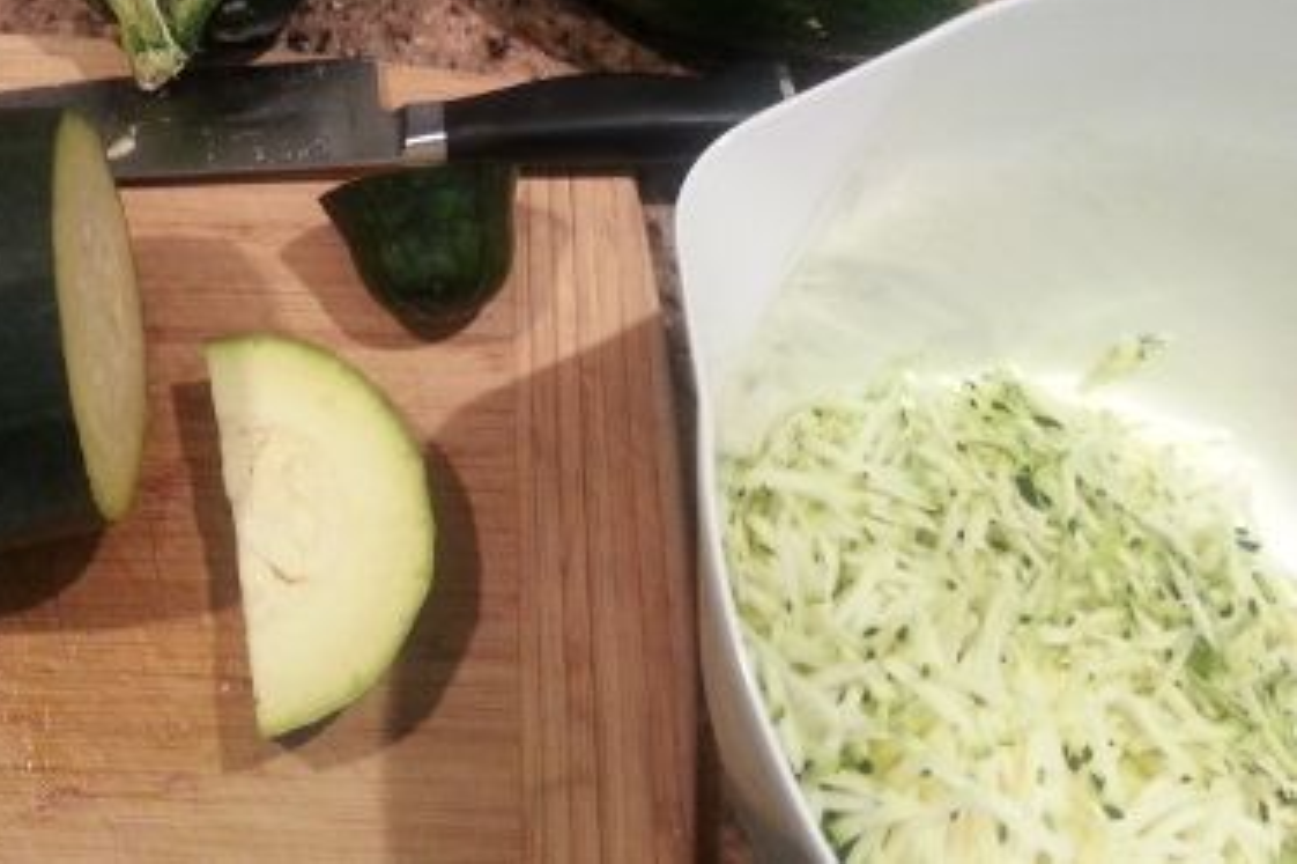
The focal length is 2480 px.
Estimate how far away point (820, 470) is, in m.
0.708
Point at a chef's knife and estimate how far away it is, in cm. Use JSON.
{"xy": [383, 137], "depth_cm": 79.9}
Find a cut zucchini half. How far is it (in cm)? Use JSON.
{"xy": [317, 525], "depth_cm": 71.0}
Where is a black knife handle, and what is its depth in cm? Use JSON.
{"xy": [598, 119], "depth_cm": 78.8}
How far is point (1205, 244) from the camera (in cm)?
74.3
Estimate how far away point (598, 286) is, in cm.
77.9
